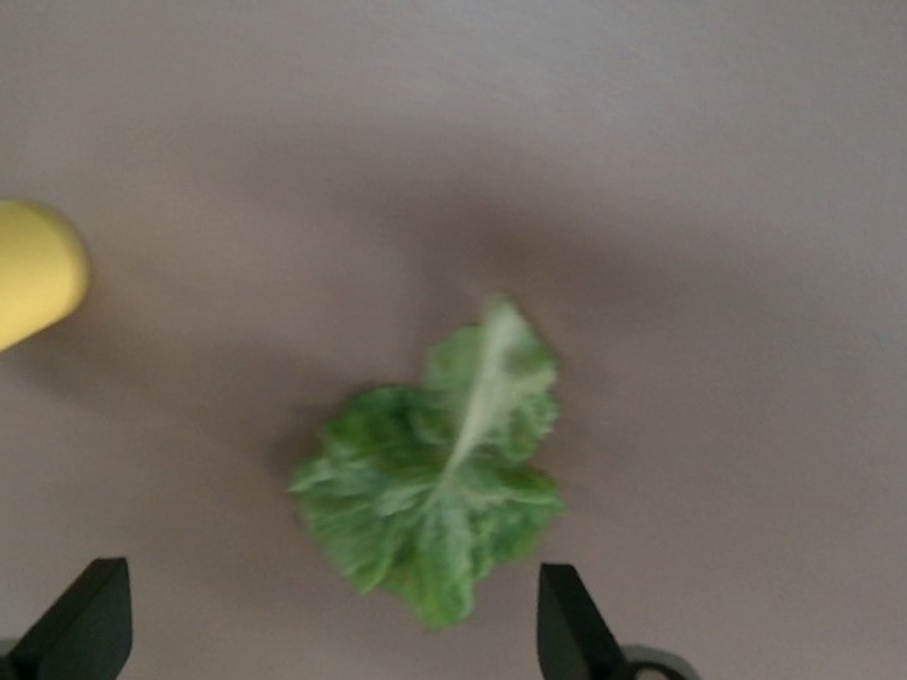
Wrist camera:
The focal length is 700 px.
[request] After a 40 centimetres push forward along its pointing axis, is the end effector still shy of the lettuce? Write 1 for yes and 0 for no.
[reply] 0
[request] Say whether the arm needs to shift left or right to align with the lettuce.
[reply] Right.
